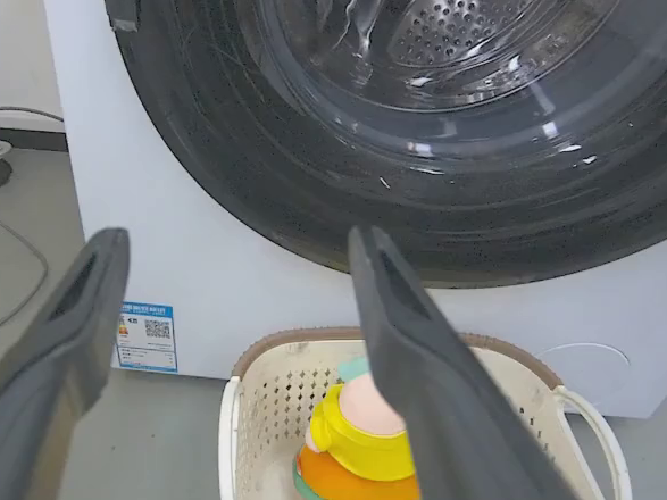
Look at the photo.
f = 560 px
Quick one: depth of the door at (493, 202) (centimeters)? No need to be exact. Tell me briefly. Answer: Depth: 46 cm.
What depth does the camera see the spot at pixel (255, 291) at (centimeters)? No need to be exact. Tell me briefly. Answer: Maybe 55 cm.
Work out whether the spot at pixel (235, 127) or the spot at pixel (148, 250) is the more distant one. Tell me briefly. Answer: That's the spot at pixel (148, 250).
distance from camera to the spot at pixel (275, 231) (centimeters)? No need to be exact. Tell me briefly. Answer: The depth is 46 cm.
